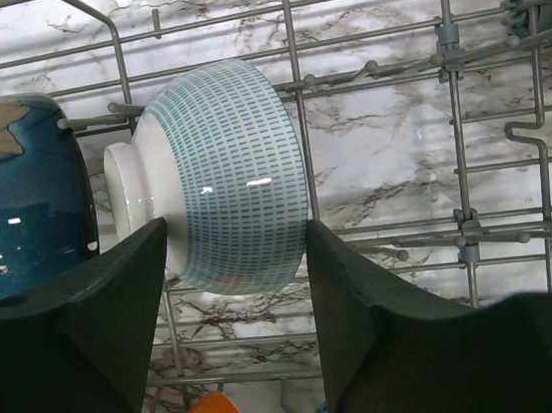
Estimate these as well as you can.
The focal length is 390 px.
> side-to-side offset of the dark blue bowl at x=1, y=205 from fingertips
Left 9.3 cm
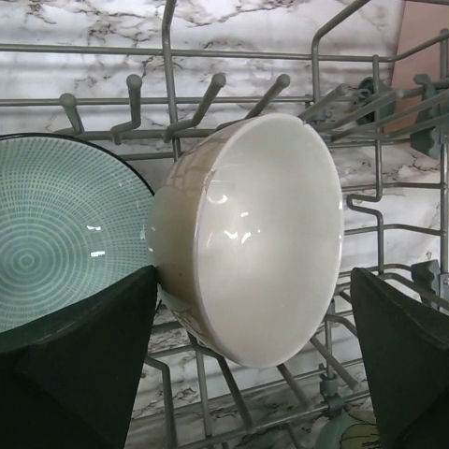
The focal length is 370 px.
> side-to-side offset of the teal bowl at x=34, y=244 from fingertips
Left 11.3 cm
